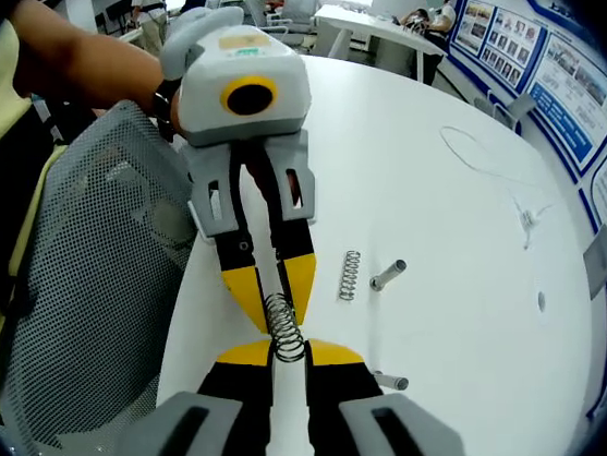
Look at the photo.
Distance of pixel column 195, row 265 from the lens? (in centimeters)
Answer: 23.0 centimeters.
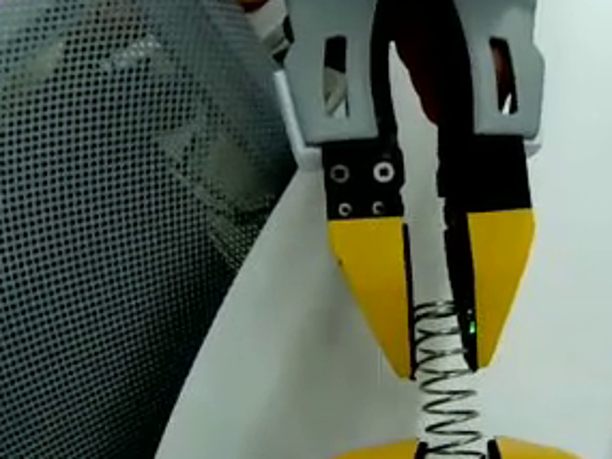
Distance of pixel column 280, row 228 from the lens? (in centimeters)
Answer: 24.1 centimeters.
